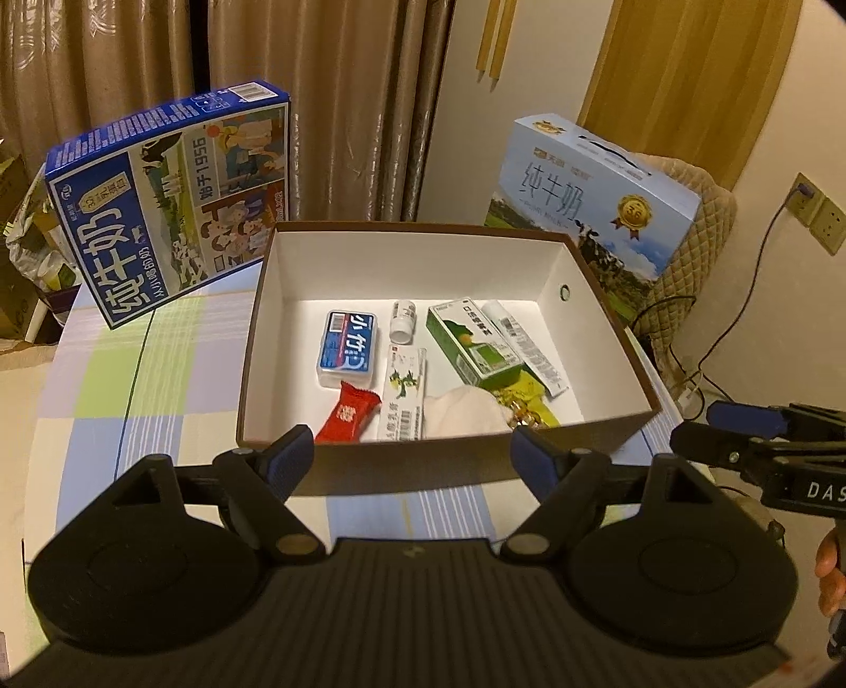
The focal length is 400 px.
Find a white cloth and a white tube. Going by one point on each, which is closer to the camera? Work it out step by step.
White cloth: pixel (462, 413), depth ~ 35.5 cm
White tube: pixel (524, 343), depth ~ 45.8 cm
Depths: 35.5 < 45.8
Closer to the camera: white cloth
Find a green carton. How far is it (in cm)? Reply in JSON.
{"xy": [472, 343], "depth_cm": 41.9}
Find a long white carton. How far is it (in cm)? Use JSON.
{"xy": [405, 391], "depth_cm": 38.1}
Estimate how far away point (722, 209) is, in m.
0.627
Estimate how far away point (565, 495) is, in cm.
7.6
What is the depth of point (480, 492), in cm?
35.1
